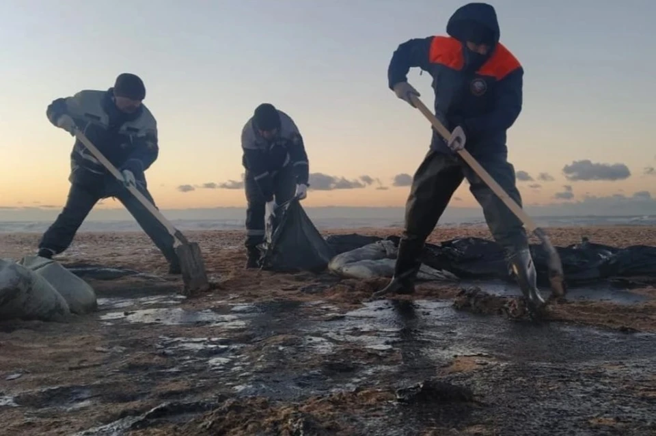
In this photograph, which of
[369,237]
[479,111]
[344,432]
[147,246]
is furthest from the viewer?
[147,246]

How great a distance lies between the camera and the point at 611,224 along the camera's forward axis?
23.4 meters

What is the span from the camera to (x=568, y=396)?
81.1 inches

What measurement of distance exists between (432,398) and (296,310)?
2.19m

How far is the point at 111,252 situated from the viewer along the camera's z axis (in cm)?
1038

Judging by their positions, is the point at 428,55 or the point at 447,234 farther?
the point at 447,234

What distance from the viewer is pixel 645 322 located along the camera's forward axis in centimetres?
359

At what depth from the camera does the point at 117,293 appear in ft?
17.4

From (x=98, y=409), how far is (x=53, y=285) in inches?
92.4

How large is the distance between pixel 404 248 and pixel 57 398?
2981 millimetres

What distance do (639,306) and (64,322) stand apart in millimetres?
3993

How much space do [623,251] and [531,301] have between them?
2668mm

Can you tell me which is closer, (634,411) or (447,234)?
(634,411)

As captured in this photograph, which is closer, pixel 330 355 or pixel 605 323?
pixel 330 355

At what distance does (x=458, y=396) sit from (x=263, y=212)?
534 cm

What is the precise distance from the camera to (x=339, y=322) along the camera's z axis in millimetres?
3646

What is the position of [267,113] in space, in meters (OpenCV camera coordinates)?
(-0.68, -1.17, 6.48)

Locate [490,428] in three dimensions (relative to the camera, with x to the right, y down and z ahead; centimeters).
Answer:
(50, 65, 177)

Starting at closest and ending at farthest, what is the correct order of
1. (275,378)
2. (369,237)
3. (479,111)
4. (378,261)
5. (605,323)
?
(275,378) → (605,323) → (479,111) → (378,261) → (369,237)

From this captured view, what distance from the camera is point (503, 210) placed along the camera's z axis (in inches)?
156

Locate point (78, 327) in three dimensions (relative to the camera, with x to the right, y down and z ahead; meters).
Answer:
(-1.56, 0.69, 3.62)

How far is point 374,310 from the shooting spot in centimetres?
405

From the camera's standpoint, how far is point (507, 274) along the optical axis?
5609 mm
